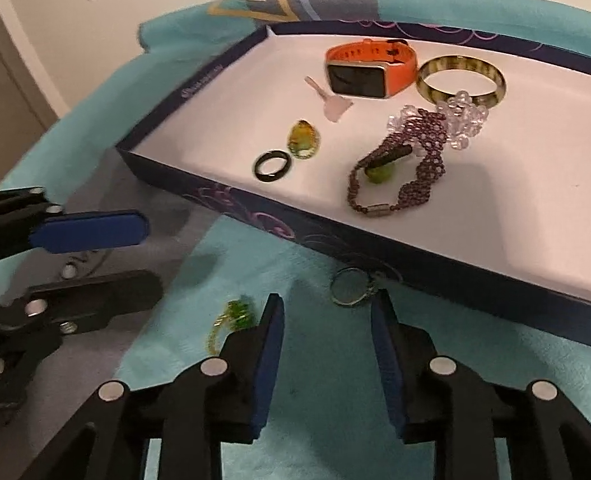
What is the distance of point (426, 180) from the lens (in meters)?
0.157

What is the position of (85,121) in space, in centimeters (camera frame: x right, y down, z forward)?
(-26.7, -14.2, 35.5)

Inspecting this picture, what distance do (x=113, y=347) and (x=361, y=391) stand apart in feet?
0.407

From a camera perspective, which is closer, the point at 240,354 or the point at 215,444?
the point at 215,444

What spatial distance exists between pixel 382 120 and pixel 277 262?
0.107m

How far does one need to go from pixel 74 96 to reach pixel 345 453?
132.8 cm

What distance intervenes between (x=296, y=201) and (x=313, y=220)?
4.7cm

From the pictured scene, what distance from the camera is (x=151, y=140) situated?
0.228 metres

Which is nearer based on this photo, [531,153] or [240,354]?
[240,354]

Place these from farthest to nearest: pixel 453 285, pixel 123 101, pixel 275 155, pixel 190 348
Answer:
1. pixel 123 101
2. pixel 275 155
3. pixel 190 348
4. pixel 453 285

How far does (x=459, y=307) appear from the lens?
121 millimetres

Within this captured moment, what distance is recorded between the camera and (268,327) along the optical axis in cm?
10.3

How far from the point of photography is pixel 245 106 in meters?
0.245

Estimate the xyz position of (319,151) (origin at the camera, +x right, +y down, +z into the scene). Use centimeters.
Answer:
(1.3, -5.0, 19.2)

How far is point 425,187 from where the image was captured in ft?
0.507

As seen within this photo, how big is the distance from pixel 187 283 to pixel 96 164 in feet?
0.622

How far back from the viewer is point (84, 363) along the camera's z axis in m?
0.153

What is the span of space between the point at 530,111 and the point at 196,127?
229 millimetres

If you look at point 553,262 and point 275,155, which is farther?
point 275,155

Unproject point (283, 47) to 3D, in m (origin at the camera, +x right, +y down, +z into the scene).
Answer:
(-0.014, -0.178, 0.285)

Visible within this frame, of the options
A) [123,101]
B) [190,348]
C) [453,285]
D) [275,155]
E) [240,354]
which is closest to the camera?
[240,354]

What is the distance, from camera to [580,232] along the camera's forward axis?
11.7 centimetres

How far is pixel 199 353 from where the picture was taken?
0.142 metres
